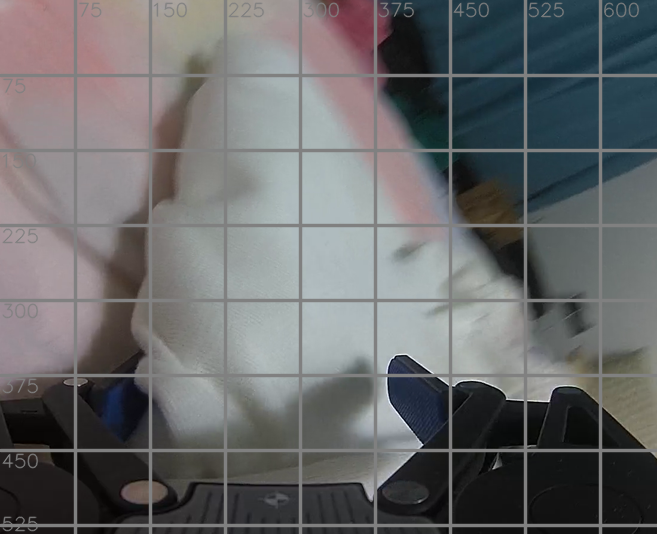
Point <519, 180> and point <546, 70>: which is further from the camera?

point <519, 180>

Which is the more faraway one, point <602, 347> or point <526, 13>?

point <602, 347>

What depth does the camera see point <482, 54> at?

1.71 m

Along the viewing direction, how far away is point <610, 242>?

2.00 m

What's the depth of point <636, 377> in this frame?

1.59 m

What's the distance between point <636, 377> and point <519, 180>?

1.19 m

